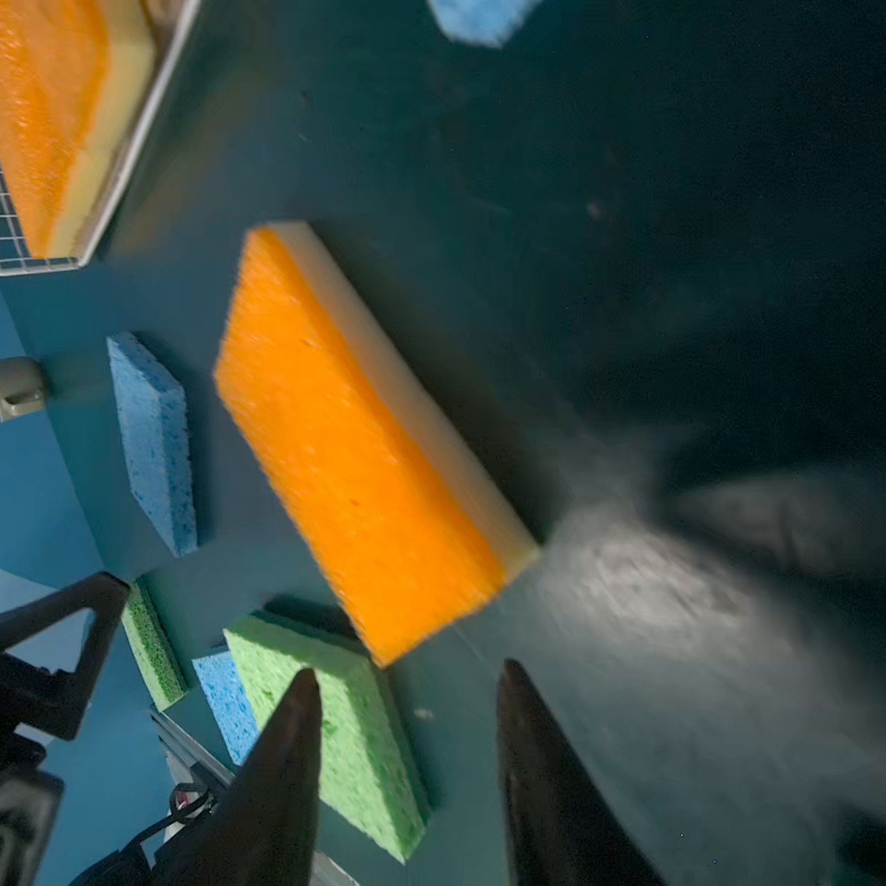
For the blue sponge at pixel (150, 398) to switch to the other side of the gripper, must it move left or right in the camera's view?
right

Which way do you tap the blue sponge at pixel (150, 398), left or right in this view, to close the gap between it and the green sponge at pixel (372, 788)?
right

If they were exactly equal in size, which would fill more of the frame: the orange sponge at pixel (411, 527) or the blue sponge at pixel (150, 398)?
the orange sponge

